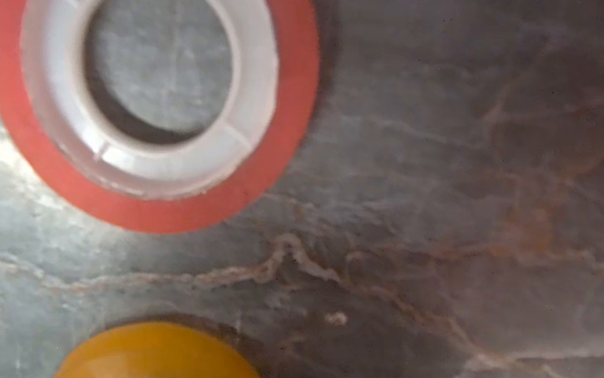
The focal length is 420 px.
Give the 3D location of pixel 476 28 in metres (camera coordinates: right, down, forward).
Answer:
(0.028, -0.025, 0.076)

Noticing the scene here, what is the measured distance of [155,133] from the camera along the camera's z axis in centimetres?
7.3

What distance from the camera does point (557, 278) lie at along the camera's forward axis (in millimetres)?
93

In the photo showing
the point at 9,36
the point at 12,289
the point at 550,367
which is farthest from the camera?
the point at 550,367

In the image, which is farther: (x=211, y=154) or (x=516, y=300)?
(x=516, y=300)

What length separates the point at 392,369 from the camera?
95mm

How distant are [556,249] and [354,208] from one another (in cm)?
4.0

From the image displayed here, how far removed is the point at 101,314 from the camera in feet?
0.27

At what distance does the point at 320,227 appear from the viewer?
8.3 centimetres

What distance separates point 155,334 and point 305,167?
0.04 metres

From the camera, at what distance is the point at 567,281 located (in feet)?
0.31

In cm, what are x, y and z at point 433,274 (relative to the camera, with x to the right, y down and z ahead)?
(2.5, 1.6, 8.9)

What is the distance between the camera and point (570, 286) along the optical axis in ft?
0.31

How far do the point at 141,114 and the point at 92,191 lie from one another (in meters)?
0.01

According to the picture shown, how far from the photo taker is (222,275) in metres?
0.08

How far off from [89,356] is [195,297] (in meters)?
0.02

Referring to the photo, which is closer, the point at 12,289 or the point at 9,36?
the point at 9,36

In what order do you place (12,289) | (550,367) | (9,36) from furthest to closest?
(550,367)
(12,289)
(9,36)

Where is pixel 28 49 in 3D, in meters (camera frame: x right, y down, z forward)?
(-0.042, -0.020, 0.059)

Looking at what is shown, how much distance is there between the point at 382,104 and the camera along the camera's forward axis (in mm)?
78

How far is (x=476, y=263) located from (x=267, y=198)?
0.04 meters

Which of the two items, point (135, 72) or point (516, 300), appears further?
point (516, 300)

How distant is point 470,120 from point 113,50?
6.4 cm
